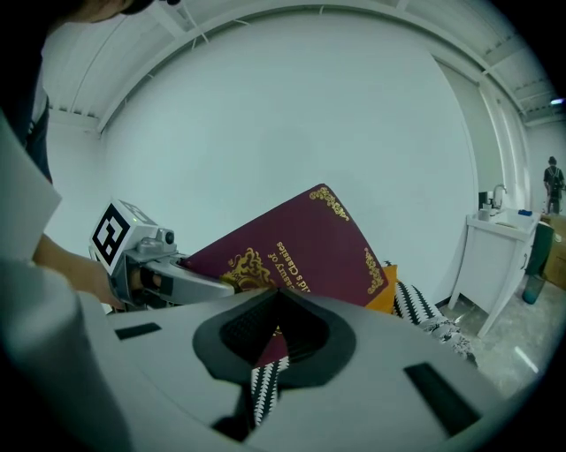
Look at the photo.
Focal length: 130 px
- d(the spot at pixel (230, 131), the spot at pixel (350, 146)) (millimeters): 653
- nearer of the spot at pixel (162, 185) and the spot at pixel (230, 131): spot at pixel (230, 131)
- the spot at pixel (186, 214) z distance from camera (millimeters): 784
